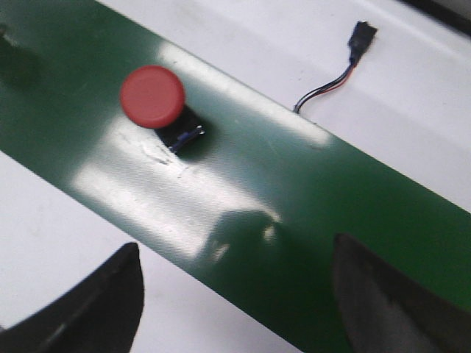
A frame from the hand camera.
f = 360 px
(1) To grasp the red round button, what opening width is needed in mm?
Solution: I'd say 27 millimetres.
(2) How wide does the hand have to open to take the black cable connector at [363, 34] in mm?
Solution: My estimate is 19 millimetres.
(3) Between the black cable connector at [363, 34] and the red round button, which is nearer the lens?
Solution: Should be the red round button.
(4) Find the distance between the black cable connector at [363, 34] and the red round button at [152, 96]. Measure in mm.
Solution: approx 263 millimetres
